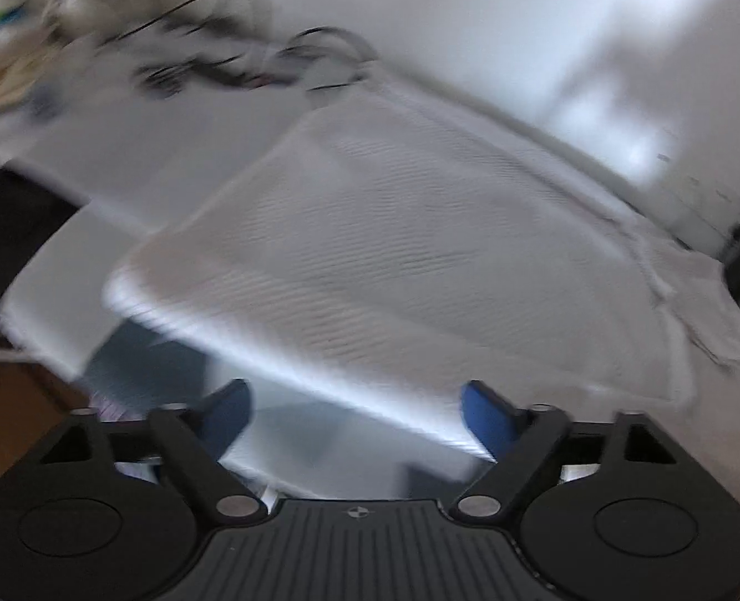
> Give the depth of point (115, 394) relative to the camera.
Around 19.2 cm
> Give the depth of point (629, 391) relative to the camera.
Around 29.8 cm
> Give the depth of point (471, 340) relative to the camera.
Around 27.4 cm
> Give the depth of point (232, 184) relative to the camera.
Around 30.2 cm
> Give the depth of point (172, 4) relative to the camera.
Around 53.9 cm
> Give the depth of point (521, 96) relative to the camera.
Around 55.8 cm
